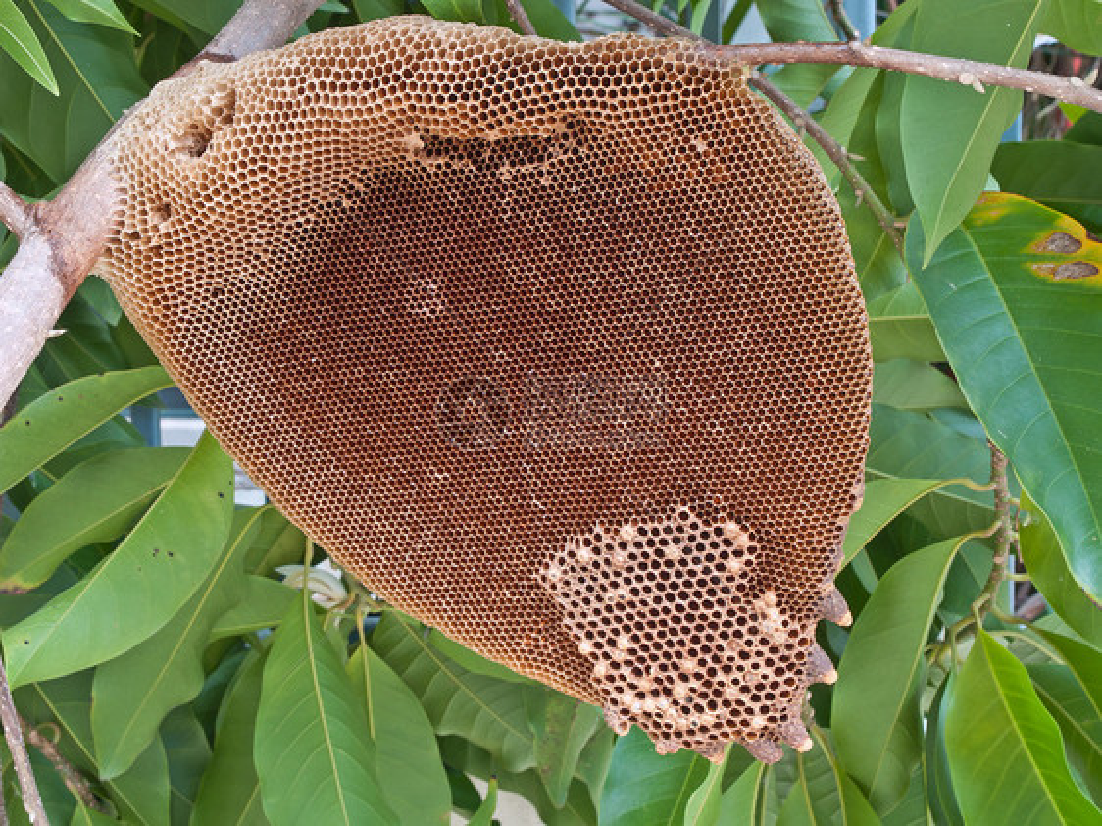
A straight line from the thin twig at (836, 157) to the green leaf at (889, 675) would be 18.6 centimetres long.
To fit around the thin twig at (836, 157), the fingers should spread 0.5 centimetres.
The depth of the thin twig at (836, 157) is 50.5 centimetres.
